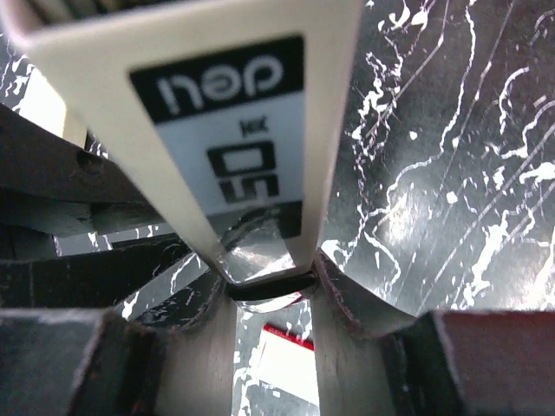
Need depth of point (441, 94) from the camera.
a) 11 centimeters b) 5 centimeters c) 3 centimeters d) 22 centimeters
d
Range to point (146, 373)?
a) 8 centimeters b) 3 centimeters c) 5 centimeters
c
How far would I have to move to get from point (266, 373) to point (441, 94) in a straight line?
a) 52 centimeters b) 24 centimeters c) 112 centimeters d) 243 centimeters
b
